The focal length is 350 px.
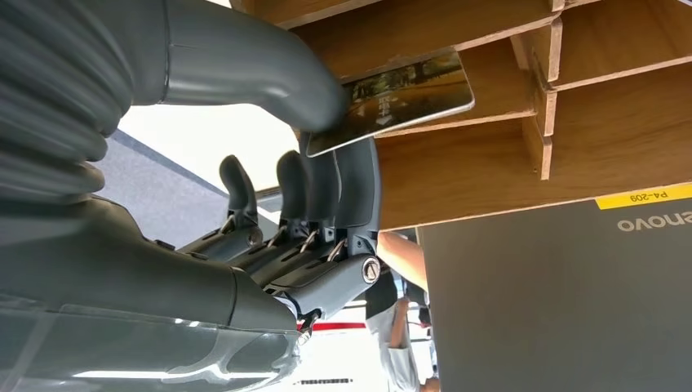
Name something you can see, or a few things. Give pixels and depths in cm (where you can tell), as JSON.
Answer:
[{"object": "key card", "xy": [392, 97]}, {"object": "wooden card box", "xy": [490, 164], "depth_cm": 17.7}]

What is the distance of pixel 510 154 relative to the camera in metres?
0.176

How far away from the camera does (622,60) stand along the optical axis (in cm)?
12.5

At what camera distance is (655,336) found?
0.216 m

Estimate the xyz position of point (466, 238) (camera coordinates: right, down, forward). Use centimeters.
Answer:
(10.2, 3.2, 29.5)

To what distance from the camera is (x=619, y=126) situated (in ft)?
0.540

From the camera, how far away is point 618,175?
158 mm

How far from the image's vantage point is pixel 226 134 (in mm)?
345

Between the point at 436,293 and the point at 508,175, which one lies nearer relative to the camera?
the point at 508,175

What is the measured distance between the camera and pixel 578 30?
13.6 centimetres

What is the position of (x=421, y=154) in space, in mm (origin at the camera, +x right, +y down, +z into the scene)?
(41, -25, 191)

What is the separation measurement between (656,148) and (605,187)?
0.029m

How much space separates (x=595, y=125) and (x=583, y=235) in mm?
132

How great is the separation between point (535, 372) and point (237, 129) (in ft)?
1.026

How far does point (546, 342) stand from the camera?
0.763 ft

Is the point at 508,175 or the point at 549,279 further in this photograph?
the point at 549,279

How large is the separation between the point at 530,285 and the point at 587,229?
0.216ft

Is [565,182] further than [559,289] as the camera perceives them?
No
